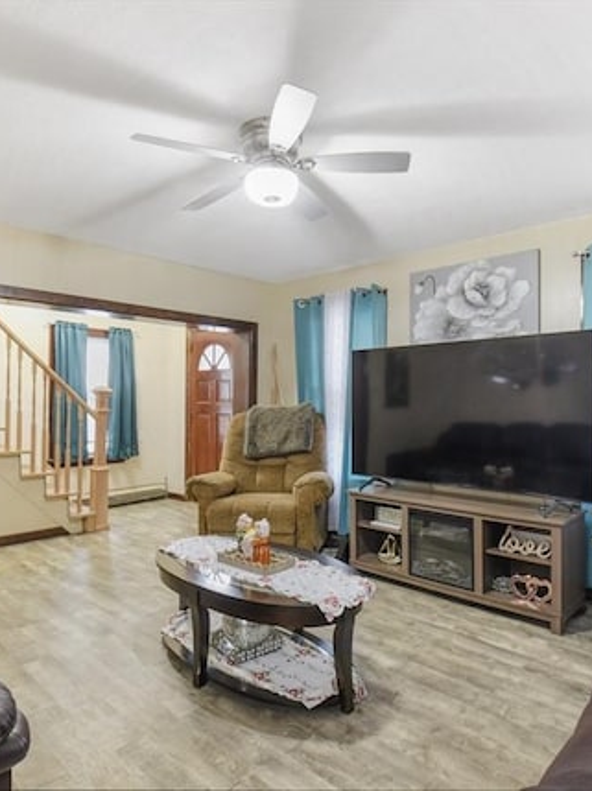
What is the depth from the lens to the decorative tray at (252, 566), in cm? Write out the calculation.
Edges: (217, 561), (297, 561)
Physical size across the view ≈ 36.5 cm
Size in the image = 297 - 217 = 80 px
Focal length ≈ 540 px
Distance = focal length * physical size / size in the image = 540 * 36.5 / 80 = 246.4 cm
